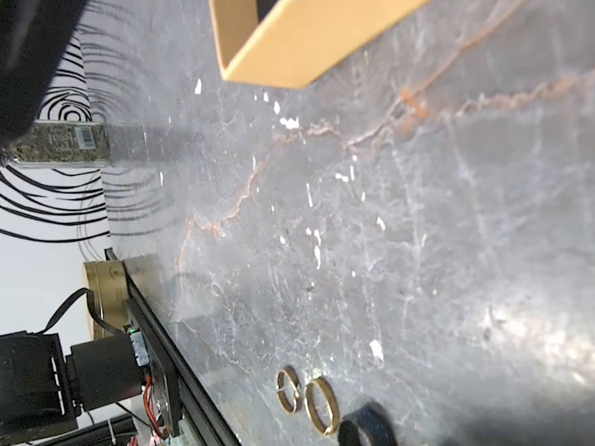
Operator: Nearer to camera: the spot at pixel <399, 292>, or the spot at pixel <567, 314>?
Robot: The spot at pixel <567, 314>.
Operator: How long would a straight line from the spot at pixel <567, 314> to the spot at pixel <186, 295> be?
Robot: 28.5 cm.
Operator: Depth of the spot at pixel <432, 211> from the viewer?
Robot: 9.1 cm.
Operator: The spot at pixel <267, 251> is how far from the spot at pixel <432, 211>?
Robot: 9.9 cm.
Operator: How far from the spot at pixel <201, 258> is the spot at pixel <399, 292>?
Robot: 18.3 cm.
